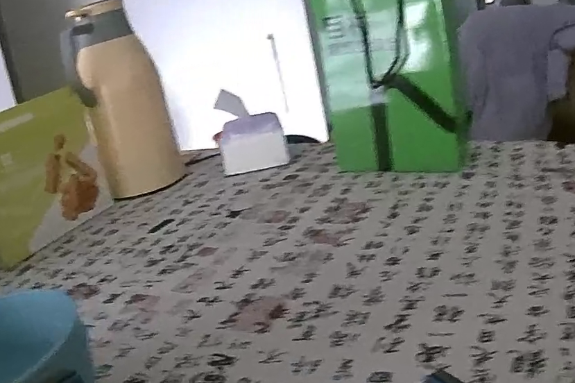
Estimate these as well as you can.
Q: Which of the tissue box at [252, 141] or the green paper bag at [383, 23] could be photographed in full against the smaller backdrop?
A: the tissue box
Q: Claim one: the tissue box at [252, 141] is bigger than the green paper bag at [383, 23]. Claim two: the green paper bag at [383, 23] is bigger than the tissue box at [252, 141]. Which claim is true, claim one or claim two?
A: claim two
